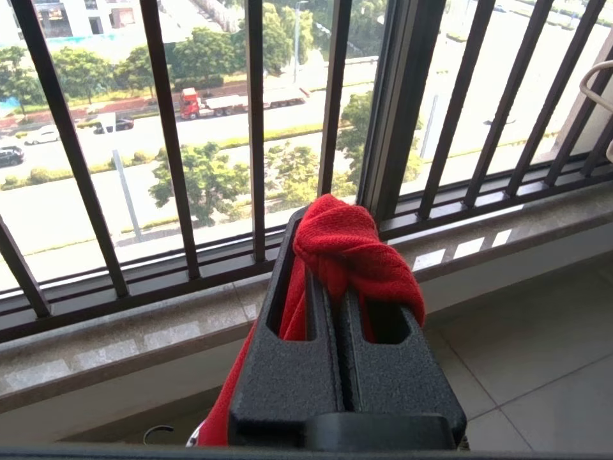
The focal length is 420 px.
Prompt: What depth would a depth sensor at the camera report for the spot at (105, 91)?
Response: 20.7 inches.

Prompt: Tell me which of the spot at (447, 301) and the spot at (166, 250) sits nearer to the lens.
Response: The spot at (166, 250).

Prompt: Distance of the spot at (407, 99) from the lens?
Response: 29.0 inches.

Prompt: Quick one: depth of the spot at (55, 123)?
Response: 19.8 inches.

